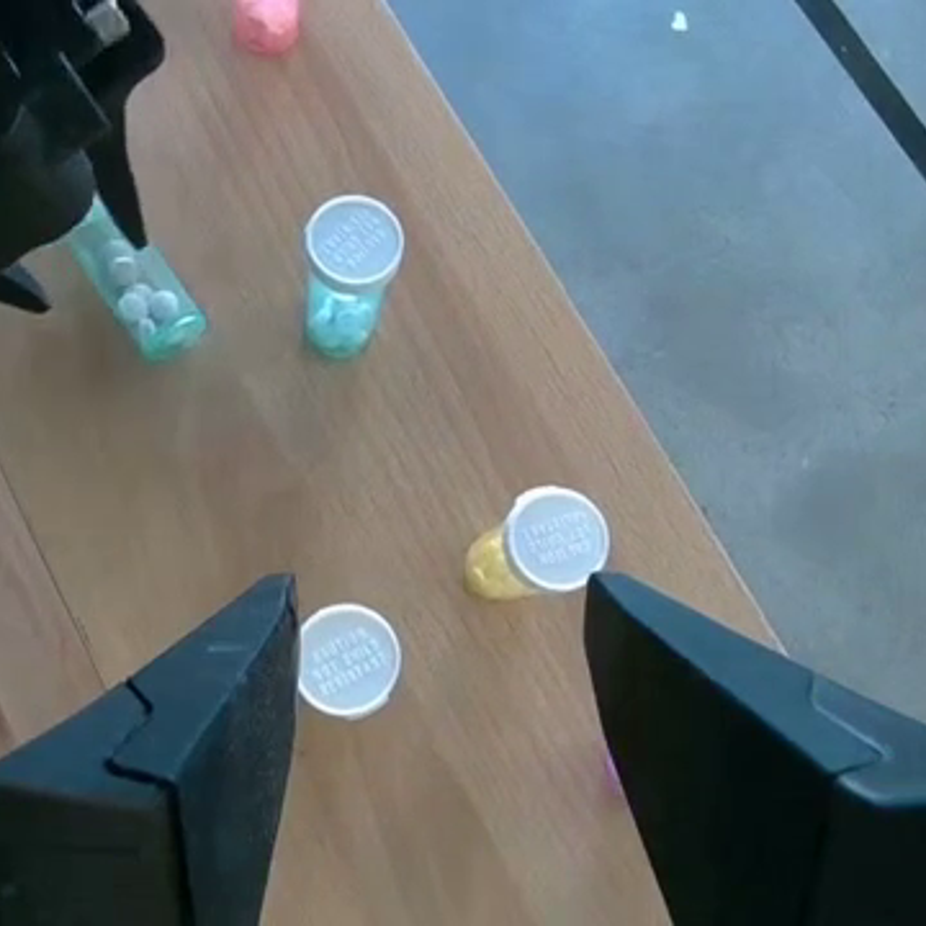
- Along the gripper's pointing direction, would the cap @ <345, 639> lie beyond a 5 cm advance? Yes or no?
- Yes
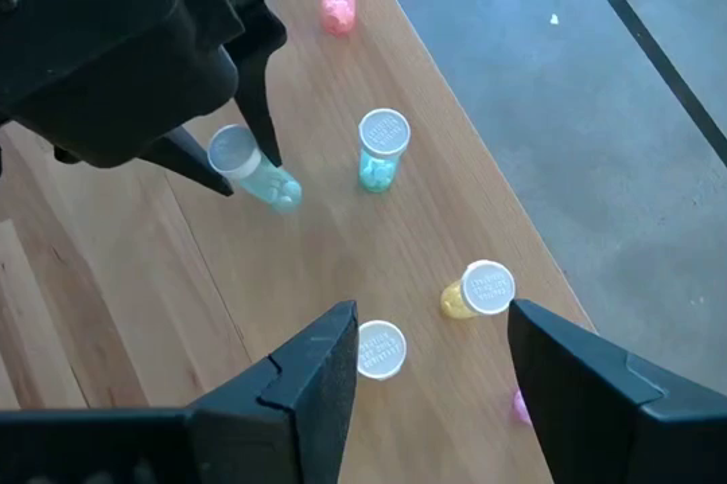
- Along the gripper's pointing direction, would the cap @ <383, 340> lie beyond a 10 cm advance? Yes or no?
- No
